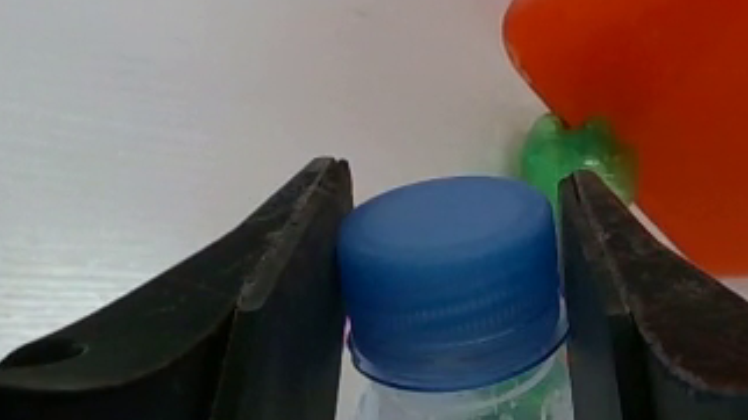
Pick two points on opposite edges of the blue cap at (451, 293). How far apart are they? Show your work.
Physical size ≈ 3.4 cm
Edge pixels: (440, 179), (462, 389)
Size in the image = √((462 - 440)² + (389 - 179)²) = 211 px
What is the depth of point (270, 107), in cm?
38.4
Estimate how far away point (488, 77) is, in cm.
47.7
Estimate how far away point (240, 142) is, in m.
0.37
